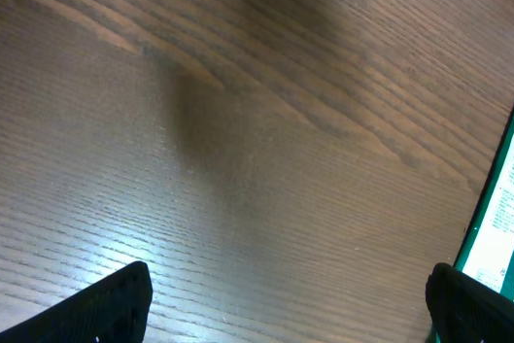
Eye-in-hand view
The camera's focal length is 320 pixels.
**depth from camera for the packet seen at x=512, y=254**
Looks like 31.4 cm.

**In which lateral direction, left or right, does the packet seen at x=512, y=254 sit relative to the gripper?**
From what I can see, right.

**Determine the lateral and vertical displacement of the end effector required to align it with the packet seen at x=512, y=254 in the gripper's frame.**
The gripper should go 22.6 cm right and 14.3 cm down.

